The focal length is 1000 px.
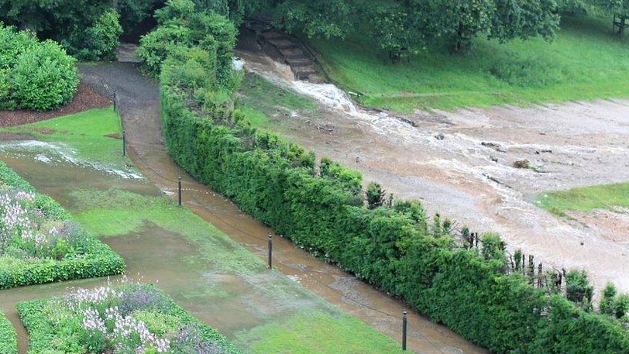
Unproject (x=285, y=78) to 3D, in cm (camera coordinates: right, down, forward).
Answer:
(-135, -456, 4658)

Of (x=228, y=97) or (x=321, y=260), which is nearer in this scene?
(x=321, y=260)

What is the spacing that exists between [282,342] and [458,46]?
34.4m

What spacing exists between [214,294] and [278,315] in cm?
188

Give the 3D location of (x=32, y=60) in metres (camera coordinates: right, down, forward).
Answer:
(-10.85, -4.48, 38.65)

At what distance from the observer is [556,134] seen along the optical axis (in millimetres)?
43689

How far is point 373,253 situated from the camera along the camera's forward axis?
80.3ft

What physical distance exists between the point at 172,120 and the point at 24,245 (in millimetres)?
10764

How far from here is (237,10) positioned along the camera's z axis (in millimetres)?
47410

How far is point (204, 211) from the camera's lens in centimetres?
2998

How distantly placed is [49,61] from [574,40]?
105 feet

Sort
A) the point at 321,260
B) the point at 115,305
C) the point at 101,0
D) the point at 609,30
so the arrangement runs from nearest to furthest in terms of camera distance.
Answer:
the point at 115,305 → the point at 321,260 → the point at 101,0 → the point at 609,30

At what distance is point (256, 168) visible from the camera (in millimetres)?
28896

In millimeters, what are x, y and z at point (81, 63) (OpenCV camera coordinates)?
(-10287, -4998, 44340)

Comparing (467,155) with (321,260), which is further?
(467,155)

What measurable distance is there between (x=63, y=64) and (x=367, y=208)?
19085 mm

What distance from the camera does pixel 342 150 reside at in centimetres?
3823

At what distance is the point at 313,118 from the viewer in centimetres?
4231

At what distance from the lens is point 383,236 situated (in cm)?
2398

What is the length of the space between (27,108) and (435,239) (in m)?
21.6

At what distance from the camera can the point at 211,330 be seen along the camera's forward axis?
66.9 ft

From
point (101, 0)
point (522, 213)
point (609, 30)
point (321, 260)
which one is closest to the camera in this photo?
point (321, 260)

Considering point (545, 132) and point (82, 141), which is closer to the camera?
point (82, 141)
